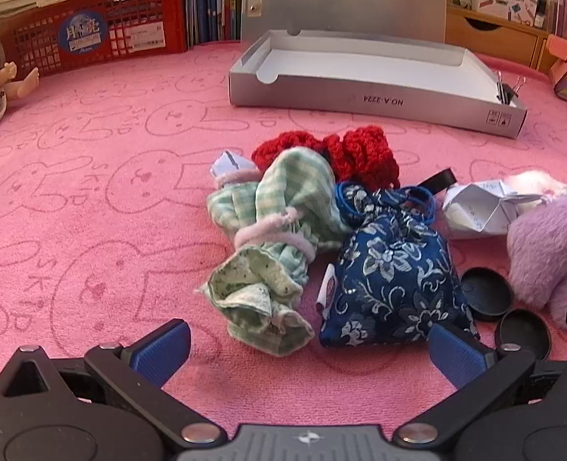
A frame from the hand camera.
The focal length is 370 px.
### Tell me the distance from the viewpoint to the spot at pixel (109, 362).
About 8.5 centimeters.

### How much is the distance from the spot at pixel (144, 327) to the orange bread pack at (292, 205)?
This image doesn't seem to have an orange bread pack in it.

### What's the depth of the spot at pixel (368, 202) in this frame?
Close to 18.5 centimeters.

